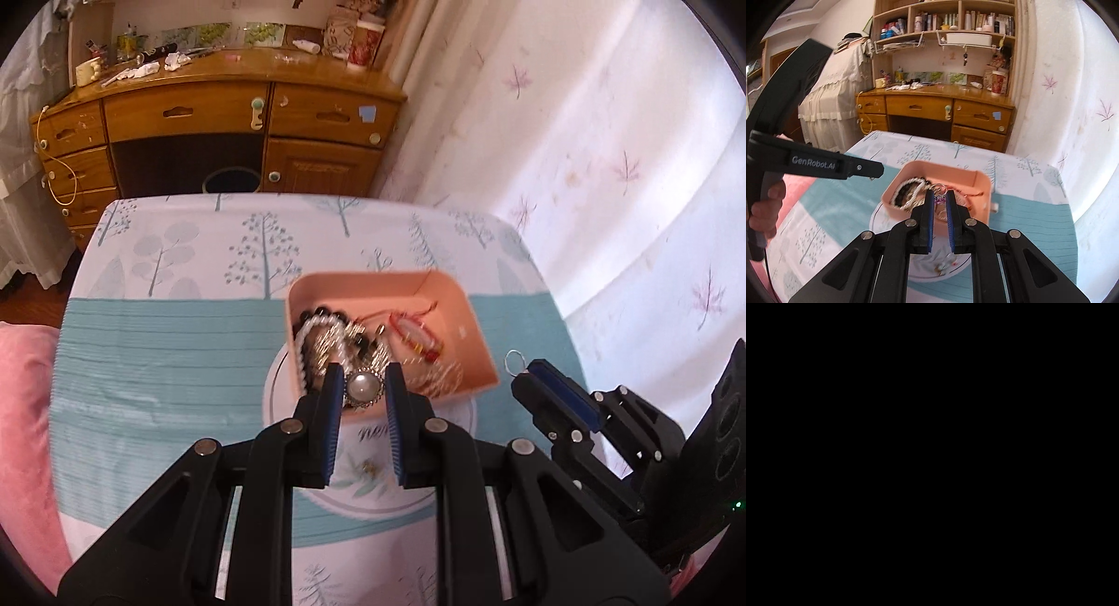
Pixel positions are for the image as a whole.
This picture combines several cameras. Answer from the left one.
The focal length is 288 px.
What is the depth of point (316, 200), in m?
0.377
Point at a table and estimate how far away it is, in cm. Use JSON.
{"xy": [154, 355], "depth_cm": 20.5}
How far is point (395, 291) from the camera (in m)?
0.308
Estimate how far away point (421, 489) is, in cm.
20.8
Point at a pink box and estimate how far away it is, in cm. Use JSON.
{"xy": [448, 298], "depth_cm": 30.4}
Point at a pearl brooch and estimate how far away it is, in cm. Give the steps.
Position in the image: (362, 386)
Edge pixels: (364, 367), (364, 407)
Size in the image = 407 - 367 = 40 px
True size: about 1.9 cm
Depth = focal length * true size / size in the image = 288 * 1.9 / 40 = 13.7 cm
